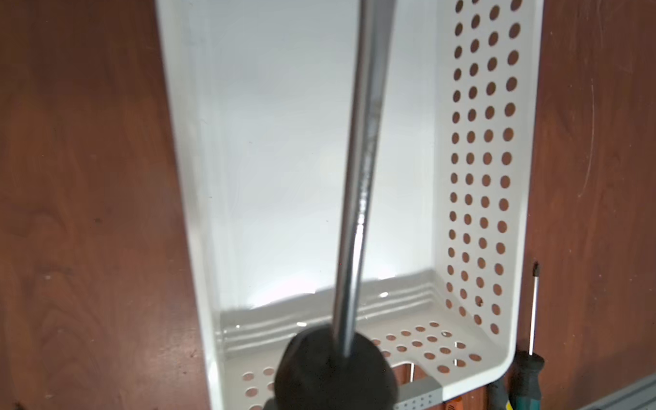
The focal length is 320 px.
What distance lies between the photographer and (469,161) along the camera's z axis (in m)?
0.257

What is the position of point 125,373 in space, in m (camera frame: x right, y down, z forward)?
(-0.142, 0.111, 0.223)

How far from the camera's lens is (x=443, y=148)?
27.8cm

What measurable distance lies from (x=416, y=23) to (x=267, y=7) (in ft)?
0.380

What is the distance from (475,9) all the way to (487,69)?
0.041 m

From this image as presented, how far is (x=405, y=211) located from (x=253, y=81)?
15.4cm

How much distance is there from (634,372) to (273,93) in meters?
0.628

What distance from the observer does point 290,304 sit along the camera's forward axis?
254mm

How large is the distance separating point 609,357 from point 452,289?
0.352 m

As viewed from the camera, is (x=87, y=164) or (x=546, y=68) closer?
(x=87, y=164)

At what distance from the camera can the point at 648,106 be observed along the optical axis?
0.397 metres

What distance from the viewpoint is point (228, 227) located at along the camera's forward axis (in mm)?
230

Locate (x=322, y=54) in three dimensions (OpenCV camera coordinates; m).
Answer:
(-0.004, -0.100, 0.238)

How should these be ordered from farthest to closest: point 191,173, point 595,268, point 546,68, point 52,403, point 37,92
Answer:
point 595,268 > point 546,68 > point 52,403 > point 37,92 > point 191,173

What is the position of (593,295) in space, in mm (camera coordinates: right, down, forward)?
(337, 108, 407)

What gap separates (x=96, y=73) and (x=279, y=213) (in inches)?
5.37

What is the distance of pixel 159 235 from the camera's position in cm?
21.9

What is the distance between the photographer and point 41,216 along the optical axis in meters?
0.197

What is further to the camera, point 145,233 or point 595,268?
point 595,268

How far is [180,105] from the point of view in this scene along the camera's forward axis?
0.140 meters

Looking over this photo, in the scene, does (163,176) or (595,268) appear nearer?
(163,176)

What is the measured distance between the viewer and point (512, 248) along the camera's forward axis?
22.9cm

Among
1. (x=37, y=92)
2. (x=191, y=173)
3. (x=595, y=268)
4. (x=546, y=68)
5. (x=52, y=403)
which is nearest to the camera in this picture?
(x=191, y=173)
